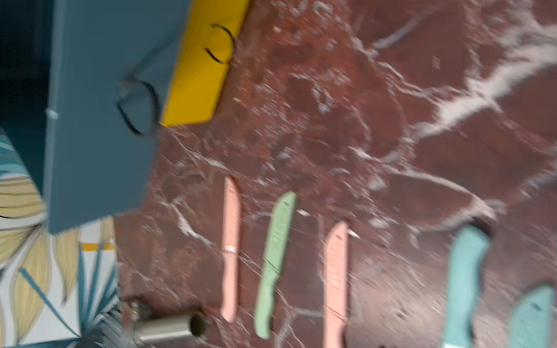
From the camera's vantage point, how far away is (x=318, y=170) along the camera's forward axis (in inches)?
13.08

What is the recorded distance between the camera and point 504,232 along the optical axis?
0.255 metres

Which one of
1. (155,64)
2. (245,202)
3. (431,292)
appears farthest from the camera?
(245,202)

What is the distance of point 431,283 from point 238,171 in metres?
0.211

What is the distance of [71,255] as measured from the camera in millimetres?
641

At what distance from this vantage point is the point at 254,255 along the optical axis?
401mm

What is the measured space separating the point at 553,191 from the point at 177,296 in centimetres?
45.3

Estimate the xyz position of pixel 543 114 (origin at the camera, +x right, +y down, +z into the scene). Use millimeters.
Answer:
(156, -34, 232)

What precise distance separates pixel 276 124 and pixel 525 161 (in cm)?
19.6

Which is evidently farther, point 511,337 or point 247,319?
point 247,319

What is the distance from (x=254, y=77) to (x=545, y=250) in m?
0.263

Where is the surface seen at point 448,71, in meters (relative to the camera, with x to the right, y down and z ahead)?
(0.114, -0.066, 0.258)

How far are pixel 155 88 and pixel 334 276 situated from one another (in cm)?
22.7

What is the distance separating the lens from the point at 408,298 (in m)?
0.302

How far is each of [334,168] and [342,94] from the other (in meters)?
0.061

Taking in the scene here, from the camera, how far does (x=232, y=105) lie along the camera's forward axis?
0.385 m

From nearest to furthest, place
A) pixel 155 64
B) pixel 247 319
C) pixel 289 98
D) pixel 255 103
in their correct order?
pixel 155 64, pixel 289 98, pixel 255 103, pixel 247 319

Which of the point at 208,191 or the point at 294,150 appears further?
the point at 208,191

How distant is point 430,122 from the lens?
0.270 metres

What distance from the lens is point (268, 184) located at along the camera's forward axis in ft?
1.221

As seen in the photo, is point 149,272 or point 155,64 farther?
point 149,272

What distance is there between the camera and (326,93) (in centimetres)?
31.5

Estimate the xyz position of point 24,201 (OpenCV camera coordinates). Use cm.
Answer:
(-45.1, 4.5, 56.4)
